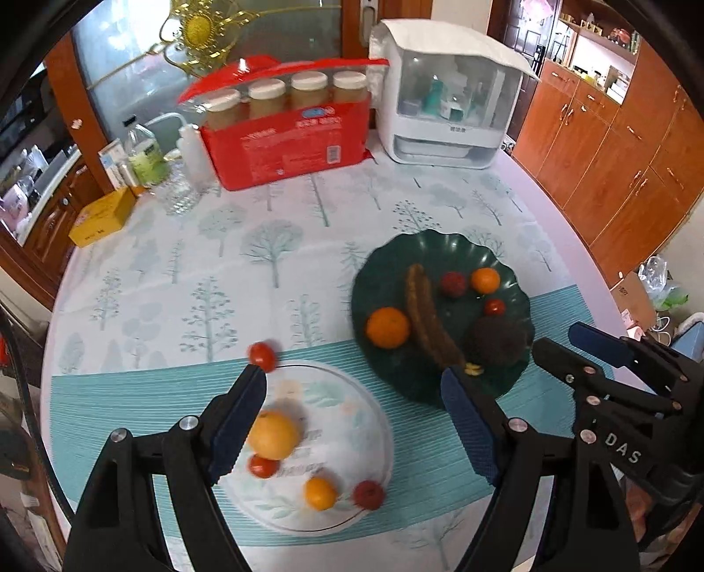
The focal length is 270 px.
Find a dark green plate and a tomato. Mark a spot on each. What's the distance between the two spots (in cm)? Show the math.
Dark green plate: at (407, 368), depth ≈ 28.3 cm
Tomato: at (262, 356), depth ≈ 27.3 cm
Offset across the image ≈ 15.5 cm
Depth offset = 28.3 - 27.3 = 1.0 cm
Distance = √(offset across the image² + depth offset²) = √(15.5² + 1.0²) = 15.5 cm
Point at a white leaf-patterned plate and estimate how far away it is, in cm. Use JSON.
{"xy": [348, 441], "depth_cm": 25.7}
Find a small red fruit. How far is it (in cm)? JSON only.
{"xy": [368, 495], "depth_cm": 20.7}
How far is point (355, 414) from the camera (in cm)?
27.2
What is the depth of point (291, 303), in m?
0.34
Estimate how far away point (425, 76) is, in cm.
32.7
